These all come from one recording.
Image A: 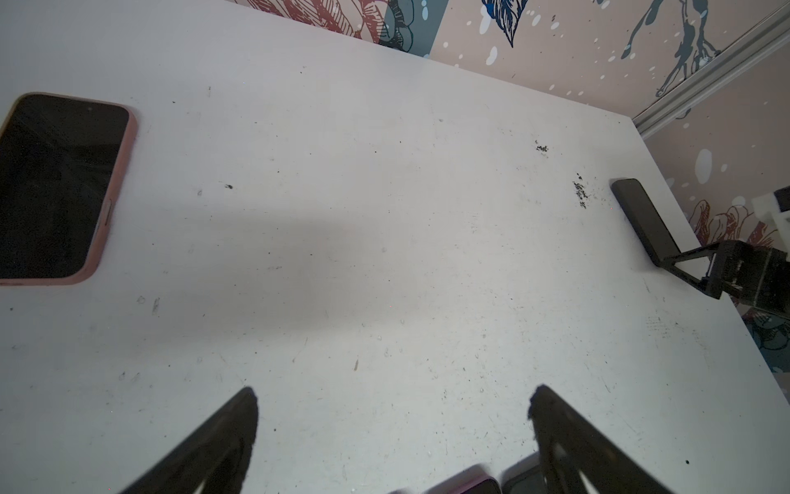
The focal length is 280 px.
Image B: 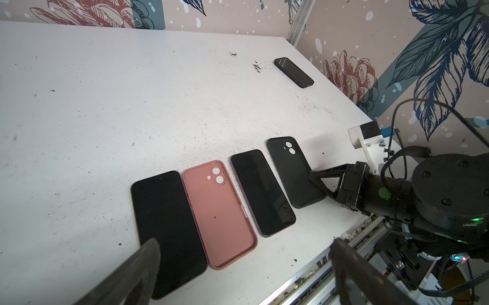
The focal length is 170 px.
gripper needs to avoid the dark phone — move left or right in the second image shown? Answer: right
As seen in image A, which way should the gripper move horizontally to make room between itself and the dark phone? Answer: right
